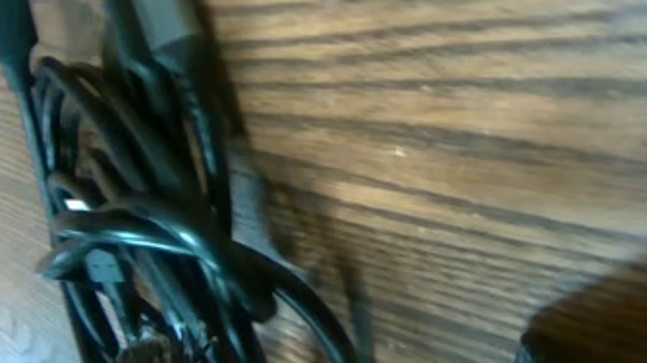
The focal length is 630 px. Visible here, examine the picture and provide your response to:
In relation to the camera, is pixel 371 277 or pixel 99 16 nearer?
pixel 371 277

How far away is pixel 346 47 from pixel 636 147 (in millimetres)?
48

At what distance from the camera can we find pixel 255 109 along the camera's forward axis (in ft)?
0.41

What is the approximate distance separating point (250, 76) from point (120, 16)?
3.1 centimetres

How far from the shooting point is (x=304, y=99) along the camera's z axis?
4.49 inches

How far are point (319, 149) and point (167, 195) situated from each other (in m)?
0.03

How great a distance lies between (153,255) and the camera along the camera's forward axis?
0.12 metres

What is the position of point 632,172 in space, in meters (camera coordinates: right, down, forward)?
(0.038, -0.001, 0.074)

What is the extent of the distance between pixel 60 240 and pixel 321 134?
0.07 m

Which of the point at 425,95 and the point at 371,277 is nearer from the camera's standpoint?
the point at 425,95

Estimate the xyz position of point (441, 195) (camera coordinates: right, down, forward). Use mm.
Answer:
(19, 2, 98)

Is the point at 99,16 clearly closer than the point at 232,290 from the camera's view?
No

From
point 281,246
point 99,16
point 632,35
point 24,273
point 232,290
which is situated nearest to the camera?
point 632,35

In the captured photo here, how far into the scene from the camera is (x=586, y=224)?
82 mm

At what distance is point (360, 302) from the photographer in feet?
0.41

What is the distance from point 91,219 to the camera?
12.8 cm

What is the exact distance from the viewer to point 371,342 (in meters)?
0.13

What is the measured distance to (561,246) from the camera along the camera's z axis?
86 millimetres

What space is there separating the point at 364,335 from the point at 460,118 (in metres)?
0.06

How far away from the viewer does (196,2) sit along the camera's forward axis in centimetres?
12.8

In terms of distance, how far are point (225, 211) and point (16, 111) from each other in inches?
5.65

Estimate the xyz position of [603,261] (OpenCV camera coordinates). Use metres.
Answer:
(0.037, 0.011, 0.082)

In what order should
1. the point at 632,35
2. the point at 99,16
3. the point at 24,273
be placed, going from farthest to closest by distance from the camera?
the point at 24,273
the point at 99,16
the point at 632,35
